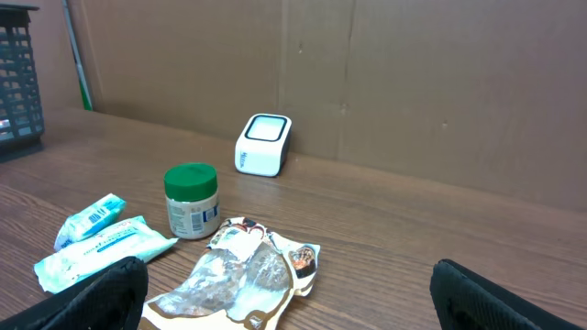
> Rotating the picture 90 degrees counterclockwise, which would sit farther right, the packet seen at (125, 239) or the jar?
The packet.
> In the camera's view, would moving the gripper a little to the left bring it sideways nearer to the jar?
Yes.
